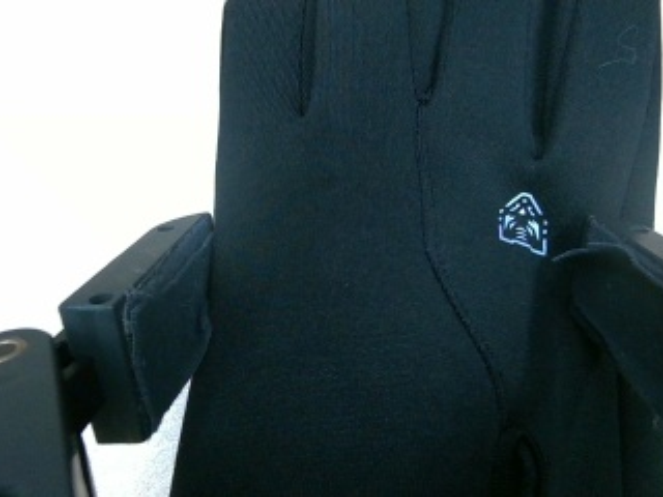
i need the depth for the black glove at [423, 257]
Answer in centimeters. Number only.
10
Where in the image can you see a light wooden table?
Not found.
